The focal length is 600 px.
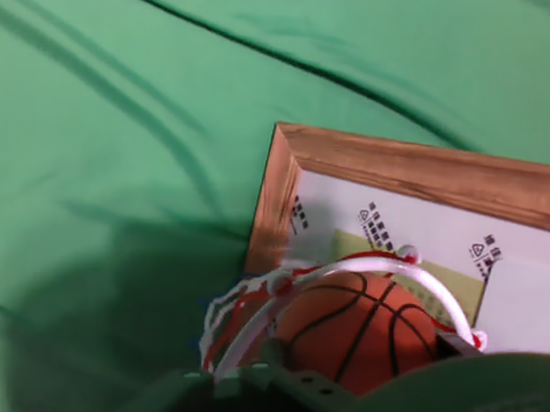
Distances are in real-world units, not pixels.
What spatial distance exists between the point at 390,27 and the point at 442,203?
0.180m

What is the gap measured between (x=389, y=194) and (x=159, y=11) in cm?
19.3

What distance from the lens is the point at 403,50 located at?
1.509ft

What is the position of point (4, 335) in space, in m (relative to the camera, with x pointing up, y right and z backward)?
(-0.087, -0.182, -0.403)

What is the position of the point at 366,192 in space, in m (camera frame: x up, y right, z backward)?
(0.008, 0.057, -0.375)

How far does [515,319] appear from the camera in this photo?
0.959 feet

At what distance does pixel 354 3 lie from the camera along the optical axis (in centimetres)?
43.9

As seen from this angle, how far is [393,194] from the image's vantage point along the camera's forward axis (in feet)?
1.173

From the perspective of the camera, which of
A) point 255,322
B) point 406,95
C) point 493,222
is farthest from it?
point 406,95

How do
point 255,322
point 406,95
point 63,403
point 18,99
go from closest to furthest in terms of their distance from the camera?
point 255,322 < point 18,99 < point 63,403 < point 406,95

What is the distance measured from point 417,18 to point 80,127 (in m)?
0.258

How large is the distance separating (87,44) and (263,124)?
13.1 cm

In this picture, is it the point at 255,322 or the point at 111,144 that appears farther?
the point at 111,144

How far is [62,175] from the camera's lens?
1.307ft

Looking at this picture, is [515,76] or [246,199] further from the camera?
[515,76]

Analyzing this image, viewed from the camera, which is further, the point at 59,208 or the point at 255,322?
the point at 59,208

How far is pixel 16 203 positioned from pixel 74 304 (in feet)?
0.261

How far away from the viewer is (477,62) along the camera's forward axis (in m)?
0.482

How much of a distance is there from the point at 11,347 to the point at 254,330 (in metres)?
0.256

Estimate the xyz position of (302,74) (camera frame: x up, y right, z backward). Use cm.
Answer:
(9.6, 2.0, -44.0)

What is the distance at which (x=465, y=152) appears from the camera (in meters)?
0.318

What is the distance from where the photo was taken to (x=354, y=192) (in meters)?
0.383

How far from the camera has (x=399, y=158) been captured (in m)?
0.348
